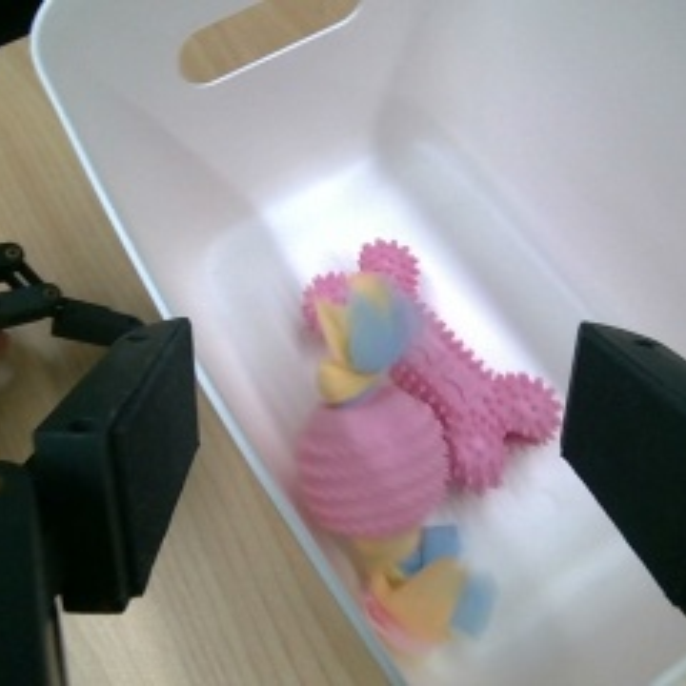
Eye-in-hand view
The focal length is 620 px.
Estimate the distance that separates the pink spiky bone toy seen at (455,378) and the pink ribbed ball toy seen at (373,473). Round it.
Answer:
5 centimetres
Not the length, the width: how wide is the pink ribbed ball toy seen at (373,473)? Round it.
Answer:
6 centimetres
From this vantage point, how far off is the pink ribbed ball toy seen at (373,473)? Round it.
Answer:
22 centimetres
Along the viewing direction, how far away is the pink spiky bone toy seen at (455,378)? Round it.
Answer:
25 centimetres
